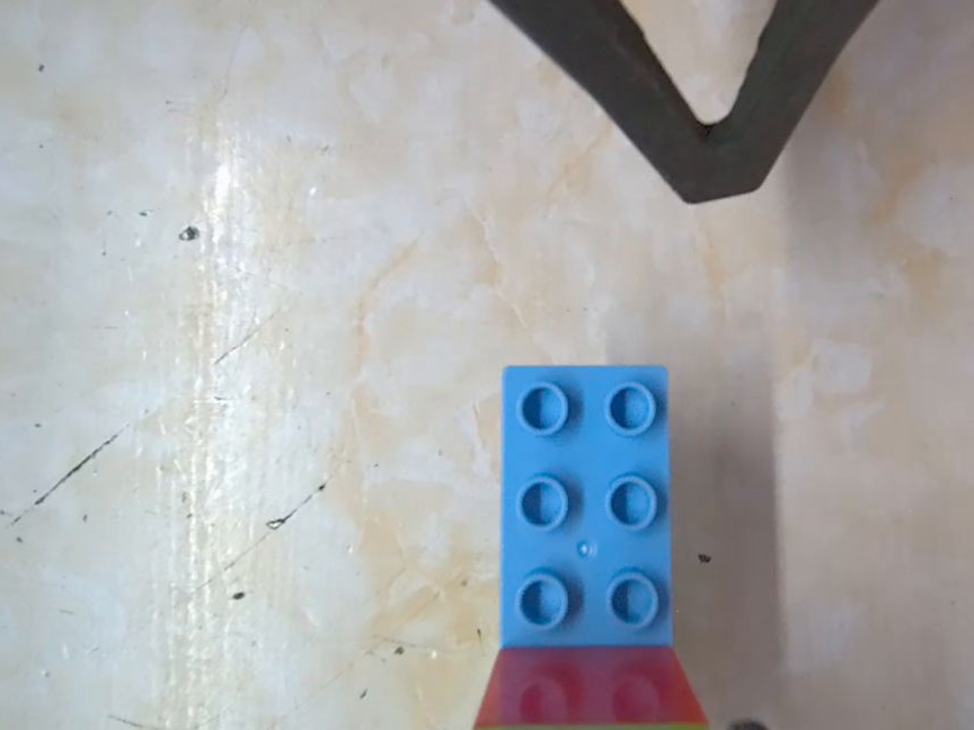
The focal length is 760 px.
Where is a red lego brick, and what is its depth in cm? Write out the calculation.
Location: (575, 688)
Opposite edges: (489, 688), (689, 684)
Span in the image = sqrt((689 - 489)^2 + (688 - 684)^2) = 200 px
Actual span ≈ 3.0 cm
Depth = focal length * actual span / span in the image = 760 * 3.0 / 200 = 11.4 cm
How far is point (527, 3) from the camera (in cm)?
9.1
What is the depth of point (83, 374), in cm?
19.7
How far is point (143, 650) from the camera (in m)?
0.19
